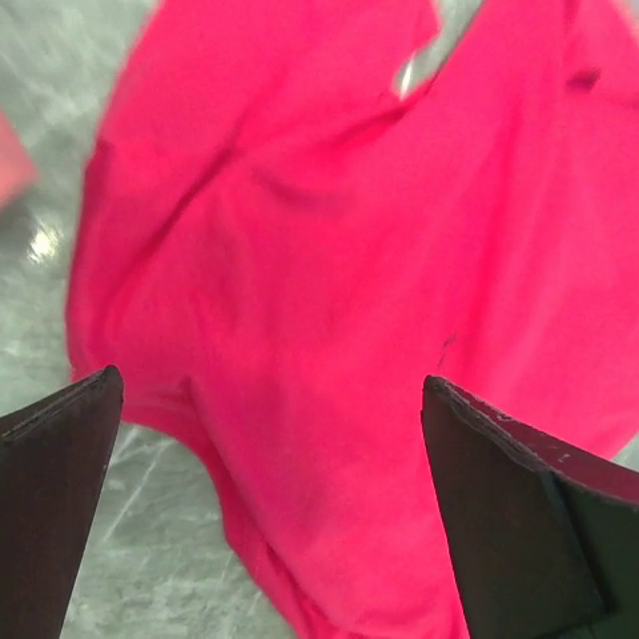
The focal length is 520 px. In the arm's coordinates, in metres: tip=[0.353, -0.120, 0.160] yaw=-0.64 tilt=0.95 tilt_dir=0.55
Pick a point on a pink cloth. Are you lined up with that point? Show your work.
Pink cloth: pixel (306, 240)
Spot straight below the gripper: (154, 348)
Error right in the image ≈ 0.091 m
Error up in the image ≈ 0.064 m
Image right, in the arm's axes = (cos(yaw), sin(yaw)) = (cos(-0.64), sin(-0.64)) = (0.802, -0.597)
Image up, in the arm's axes = (-sin(yaw), cos(yaw)) = (0.597, 0.802)
Move = error right · image right + error up · image up = 0.091 · (0.802, -0.597) + 0.064 · (0.597, 0.802) = (0.111, -0.003) m
Goal = tip + move = (0.353, -0.120) + (0.111, -0.003) = (0.464, -0.123) m
Distance to move = √(0.111² + (-0.003)²) = 0.111 m
Lined up (within 0.02 m)? 0.111 ≥ 0.02, so no
